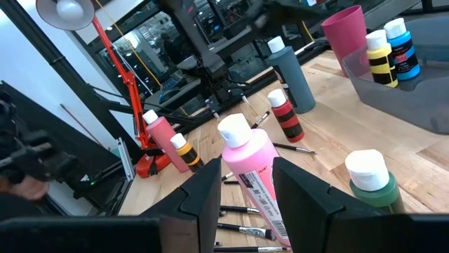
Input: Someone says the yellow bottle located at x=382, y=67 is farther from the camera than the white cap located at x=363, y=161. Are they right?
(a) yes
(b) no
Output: (a) yes
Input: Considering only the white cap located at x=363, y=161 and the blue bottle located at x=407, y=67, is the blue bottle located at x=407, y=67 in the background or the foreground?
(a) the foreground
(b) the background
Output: (b) the background
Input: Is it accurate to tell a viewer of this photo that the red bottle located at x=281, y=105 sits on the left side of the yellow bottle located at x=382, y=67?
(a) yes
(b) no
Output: (a) yes
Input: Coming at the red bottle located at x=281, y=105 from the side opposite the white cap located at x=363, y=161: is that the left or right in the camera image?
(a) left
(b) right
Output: (a) left
